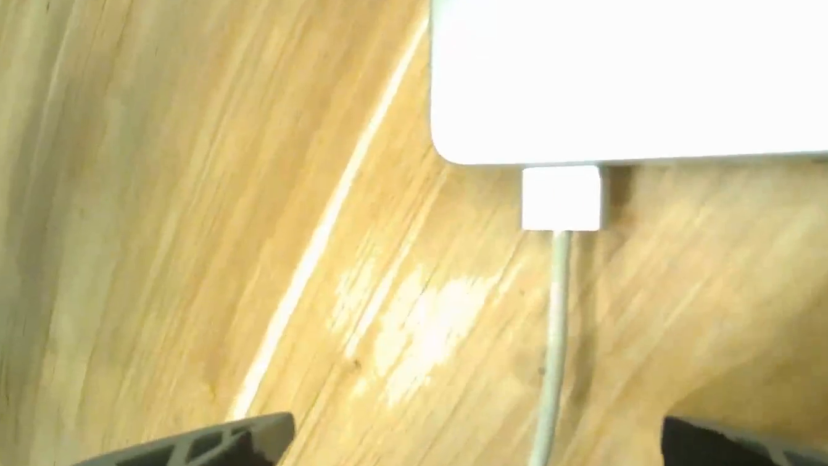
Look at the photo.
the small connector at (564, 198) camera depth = 12cm.
